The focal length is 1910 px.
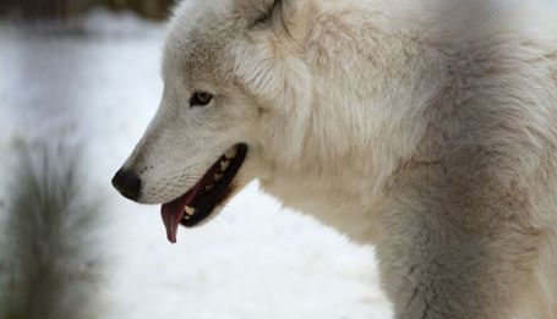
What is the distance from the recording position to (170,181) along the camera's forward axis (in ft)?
18.5

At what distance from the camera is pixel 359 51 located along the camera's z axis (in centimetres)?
553

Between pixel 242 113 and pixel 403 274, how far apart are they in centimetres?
80

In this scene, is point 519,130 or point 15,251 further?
point 519,130

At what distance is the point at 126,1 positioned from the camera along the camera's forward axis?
2026cm

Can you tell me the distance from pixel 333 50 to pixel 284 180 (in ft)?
1.75

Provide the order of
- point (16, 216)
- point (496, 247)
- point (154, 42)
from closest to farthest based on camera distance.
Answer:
point (16, 216) < point (496, 247) < point (154, 42)

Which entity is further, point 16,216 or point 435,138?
point 435,138

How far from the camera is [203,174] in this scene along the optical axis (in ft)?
18.9

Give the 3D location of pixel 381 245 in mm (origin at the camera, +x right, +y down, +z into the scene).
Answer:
(289, 241, 5385)

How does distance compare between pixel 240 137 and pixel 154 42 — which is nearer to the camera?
pixel 240 137

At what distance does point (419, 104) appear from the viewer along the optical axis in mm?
5353

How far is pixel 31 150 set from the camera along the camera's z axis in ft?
6.58

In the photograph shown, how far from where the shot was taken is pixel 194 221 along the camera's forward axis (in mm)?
5921

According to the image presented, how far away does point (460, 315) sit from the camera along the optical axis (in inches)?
198

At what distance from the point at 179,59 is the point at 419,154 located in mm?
896

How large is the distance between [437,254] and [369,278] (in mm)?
4850

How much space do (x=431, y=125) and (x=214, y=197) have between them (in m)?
0.89

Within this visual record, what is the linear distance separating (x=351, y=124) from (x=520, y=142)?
0.66m

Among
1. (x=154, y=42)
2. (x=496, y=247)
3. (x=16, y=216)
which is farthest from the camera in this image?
(x=154, y=42)

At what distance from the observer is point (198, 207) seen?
19.4 feet

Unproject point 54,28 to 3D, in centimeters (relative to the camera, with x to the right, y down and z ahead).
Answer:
(-26, -15, 225)

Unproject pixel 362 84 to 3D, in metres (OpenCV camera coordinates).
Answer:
(0.24, -0.22, 5.54)
